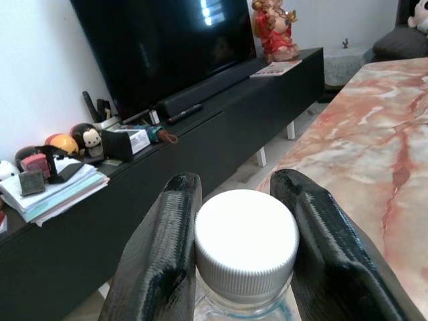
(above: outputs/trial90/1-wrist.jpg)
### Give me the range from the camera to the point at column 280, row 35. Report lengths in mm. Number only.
1669

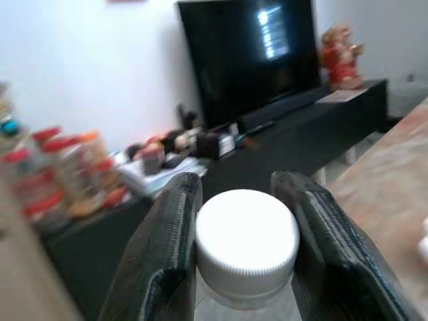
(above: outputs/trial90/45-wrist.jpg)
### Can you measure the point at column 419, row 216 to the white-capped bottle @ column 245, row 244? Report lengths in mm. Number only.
362

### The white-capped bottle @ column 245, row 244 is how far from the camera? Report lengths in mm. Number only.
68

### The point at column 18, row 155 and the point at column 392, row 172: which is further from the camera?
point at column 18, row 155

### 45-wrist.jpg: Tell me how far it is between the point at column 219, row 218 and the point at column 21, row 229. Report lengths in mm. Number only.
859

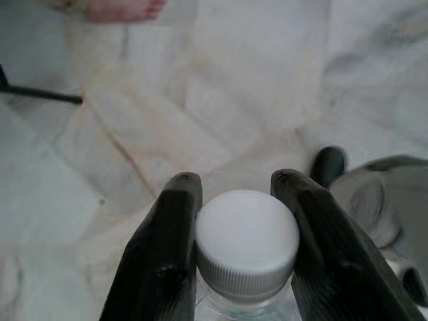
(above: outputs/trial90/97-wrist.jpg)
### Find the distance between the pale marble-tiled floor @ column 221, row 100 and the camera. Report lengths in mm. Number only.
683

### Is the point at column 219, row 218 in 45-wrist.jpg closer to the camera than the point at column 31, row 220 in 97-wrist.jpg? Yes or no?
yes

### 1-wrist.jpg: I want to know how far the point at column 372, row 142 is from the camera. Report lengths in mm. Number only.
379

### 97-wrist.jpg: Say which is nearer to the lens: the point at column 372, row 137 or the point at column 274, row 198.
point at column 274, row 198

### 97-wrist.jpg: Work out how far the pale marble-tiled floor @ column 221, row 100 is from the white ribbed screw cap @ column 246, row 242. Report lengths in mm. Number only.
638

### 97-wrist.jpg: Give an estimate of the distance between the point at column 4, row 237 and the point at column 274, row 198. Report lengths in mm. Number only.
1060

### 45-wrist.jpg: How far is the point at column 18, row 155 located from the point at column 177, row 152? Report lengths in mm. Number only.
651

